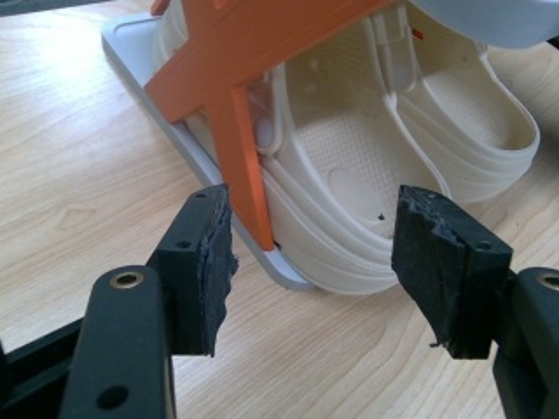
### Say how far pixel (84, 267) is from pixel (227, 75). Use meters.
0.122

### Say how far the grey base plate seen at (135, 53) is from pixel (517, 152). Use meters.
0.270

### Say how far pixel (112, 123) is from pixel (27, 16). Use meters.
0.128

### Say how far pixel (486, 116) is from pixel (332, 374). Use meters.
0.212

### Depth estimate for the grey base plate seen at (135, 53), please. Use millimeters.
280

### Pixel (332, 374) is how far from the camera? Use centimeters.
19.7

